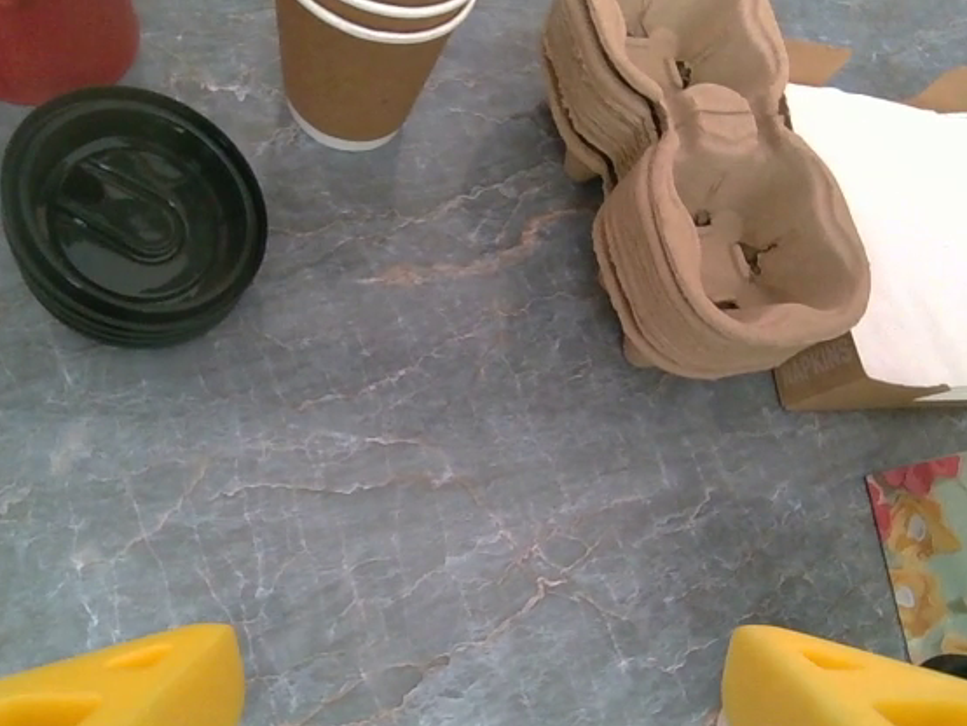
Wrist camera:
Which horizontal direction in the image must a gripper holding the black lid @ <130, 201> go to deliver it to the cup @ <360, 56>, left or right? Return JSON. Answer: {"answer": "right"}
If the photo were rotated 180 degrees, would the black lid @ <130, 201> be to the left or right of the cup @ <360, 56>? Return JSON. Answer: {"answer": "right"}
